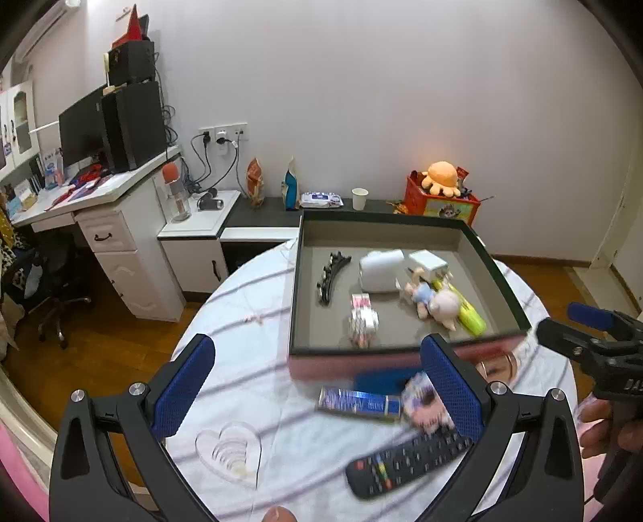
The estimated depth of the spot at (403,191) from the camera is 1192 millimeters.
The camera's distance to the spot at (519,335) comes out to 205 millimeters.
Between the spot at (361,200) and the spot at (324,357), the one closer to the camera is the spot at (324,357).
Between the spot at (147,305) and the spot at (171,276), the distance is 201 millimeters.
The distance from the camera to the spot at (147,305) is 1006 millimeters.
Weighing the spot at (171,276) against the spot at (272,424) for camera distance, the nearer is the spot at (272,424).
